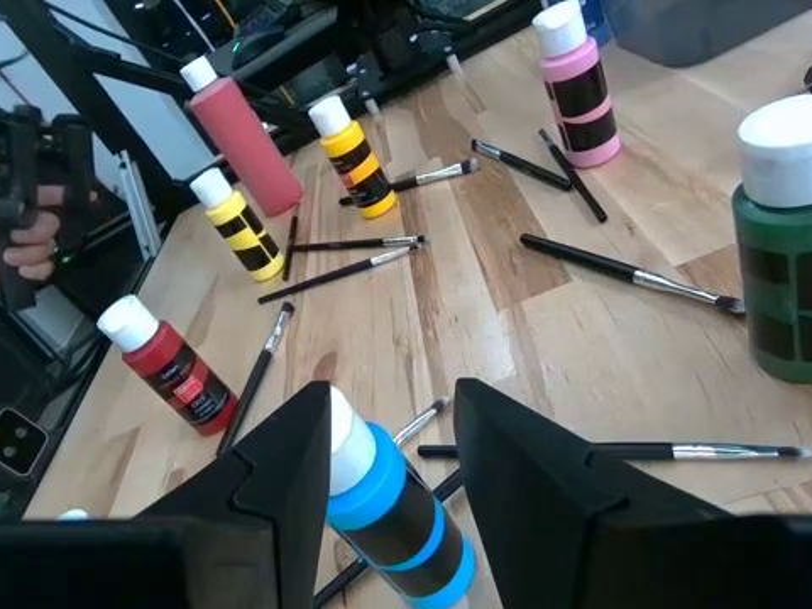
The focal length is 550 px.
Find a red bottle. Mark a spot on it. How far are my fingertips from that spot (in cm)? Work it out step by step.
Where the fingertips would meet: pixel (402, 398), depth: about 10.9 cm
Red bottle: pixel (220, 107), depth: about 51.4 cm
Forward = object depth - fingertip depth = 51.4 - 10.9 = 40.5 cm
Right of the fingertips: about -13.2 cm
Down from the fingertips: about -20.5 cm
Total distance = sqrt(forward^2 + right^2 + down^2) = sqrt(40.5^2 + (-13.2)^2 + (-20.5)^2) = 47.3 cm
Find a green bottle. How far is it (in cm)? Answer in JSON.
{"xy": [802, 197], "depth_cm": 15.7}
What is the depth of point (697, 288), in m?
0.25
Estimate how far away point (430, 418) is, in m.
0.28
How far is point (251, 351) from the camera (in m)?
0.41
